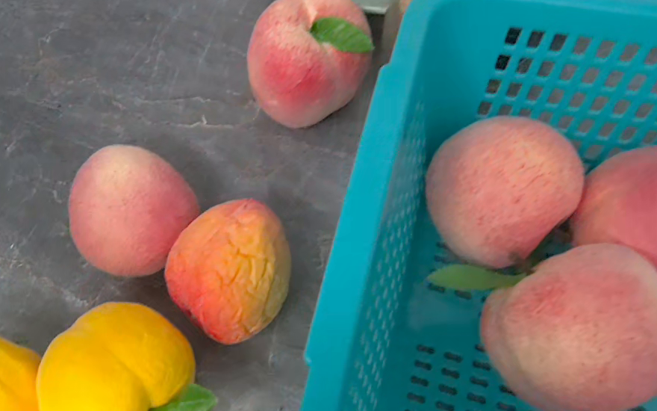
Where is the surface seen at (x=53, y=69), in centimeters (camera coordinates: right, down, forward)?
(-22.3, -10.1, 38.8)

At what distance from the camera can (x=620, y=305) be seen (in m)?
0.224

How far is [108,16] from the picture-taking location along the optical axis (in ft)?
1.368

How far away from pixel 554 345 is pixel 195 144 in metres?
0.252

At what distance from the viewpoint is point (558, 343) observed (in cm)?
22.5

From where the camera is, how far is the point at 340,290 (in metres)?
0.198

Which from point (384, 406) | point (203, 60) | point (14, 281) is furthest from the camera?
point (203, 60)

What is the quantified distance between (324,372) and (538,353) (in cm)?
10.3

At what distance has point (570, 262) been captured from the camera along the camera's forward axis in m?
0.239

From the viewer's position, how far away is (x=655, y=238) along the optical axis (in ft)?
0.871

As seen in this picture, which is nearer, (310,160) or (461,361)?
(461,361)

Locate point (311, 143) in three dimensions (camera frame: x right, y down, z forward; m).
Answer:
(-0.015, -0.038, 0.361)

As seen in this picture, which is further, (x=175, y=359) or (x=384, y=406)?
(x=384, y=406)

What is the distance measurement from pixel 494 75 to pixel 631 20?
6.0 cm

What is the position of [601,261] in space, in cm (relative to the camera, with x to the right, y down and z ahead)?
(11.4, 2.5, 23.7)

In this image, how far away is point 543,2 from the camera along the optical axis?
276 mm

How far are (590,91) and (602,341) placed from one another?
0.134 metres

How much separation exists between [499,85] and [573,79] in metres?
0.035

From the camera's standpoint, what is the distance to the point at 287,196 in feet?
1.116

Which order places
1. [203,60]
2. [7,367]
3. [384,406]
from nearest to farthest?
1. [7,367]
2. [384,406]
3. [203,60]

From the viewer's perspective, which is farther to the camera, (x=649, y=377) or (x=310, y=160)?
(x=310, y=160)

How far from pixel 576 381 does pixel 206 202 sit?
229 mm

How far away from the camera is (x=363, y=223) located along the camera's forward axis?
213 mm
